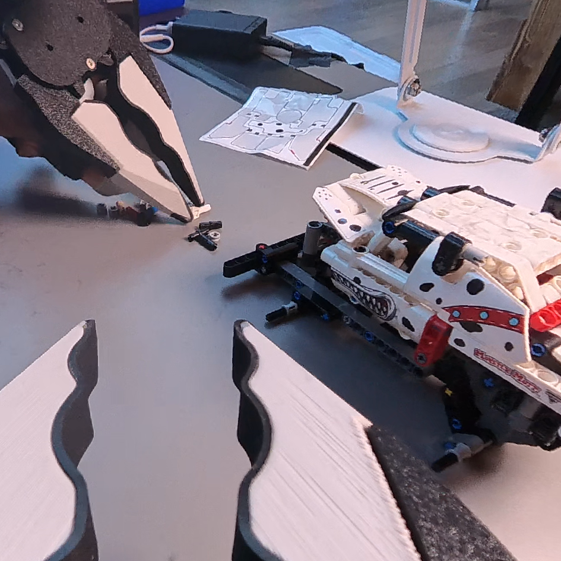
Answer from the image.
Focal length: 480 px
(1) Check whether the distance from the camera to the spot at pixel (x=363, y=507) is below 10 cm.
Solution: Yep.
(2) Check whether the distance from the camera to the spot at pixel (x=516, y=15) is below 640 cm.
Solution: Yep.
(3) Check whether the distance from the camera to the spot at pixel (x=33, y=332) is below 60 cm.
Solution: Yep.
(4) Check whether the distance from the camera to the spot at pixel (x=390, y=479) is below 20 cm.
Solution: Yep.
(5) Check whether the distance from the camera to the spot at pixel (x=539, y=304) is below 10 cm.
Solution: Nope.
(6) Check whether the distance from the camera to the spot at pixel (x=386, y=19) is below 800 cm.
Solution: Yep.
